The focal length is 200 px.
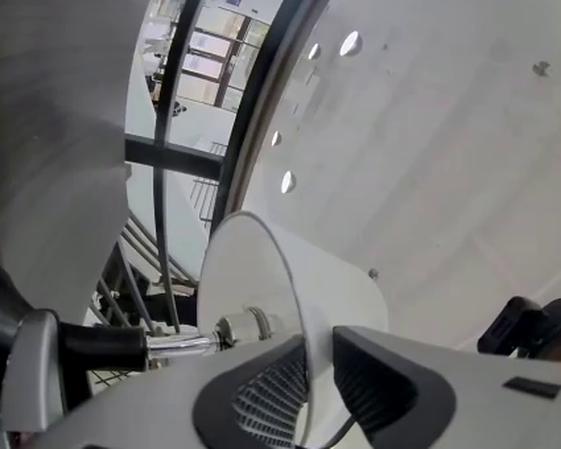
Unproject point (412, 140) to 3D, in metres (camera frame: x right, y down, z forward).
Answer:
(1.969, -1.317, 2.522)

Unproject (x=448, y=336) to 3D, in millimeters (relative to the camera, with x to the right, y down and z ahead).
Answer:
(1883, 1290, 1606)

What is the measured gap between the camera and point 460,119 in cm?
181.3

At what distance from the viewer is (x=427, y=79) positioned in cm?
222.0

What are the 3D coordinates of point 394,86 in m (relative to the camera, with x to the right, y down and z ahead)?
(1.929, -2.508, 2.805)

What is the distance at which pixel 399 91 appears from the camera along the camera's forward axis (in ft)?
8.93

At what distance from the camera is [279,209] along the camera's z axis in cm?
501.5

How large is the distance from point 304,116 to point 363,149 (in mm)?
2093

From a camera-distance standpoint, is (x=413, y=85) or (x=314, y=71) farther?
(x=314, y=71)

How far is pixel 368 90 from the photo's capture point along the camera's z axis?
3.34 meters

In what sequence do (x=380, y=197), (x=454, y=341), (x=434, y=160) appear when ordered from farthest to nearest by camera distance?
(x=380, y=197) → (x=434, y=160) → (x=454, y=341)

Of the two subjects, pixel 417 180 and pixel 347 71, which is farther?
pixel 347 71

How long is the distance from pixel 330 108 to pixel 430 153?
9.724ft

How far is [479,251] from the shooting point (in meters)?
1.51

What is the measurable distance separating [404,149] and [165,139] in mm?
3260

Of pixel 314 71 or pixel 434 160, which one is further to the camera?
pixel 314 71

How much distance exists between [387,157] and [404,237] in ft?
4.53

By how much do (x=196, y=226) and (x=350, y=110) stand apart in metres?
3.78

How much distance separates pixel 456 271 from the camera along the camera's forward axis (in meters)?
1.73

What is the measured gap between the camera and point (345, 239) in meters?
3.71

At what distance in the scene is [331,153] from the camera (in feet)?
14.03

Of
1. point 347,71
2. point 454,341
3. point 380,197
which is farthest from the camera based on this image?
point 347,71

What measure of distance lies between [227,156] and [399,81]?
3904 millimetres
